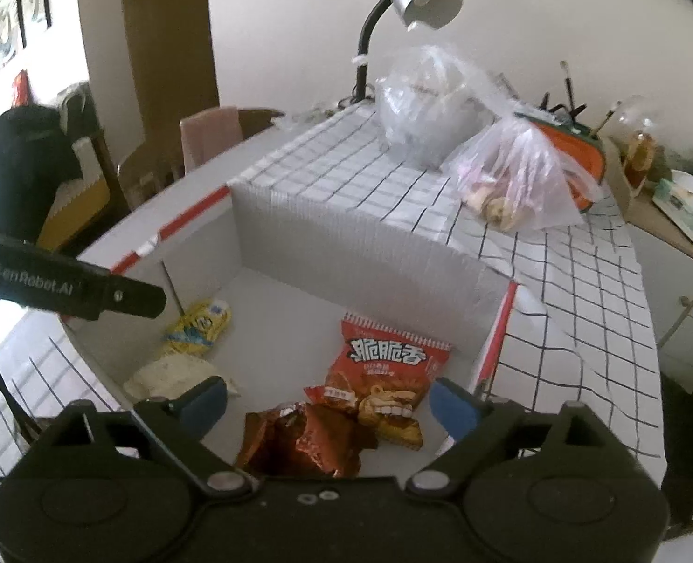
dark red foil packet pixel:
309,441
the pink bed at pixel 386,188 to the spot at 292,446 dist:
Not in view
depth reading for the spot at 82,285:
10.5 cm
can see the yellow minion packet:
Yes
red snack bag (x, y):
384,369
the spot at 329,451 observed depth:
19.6 cm
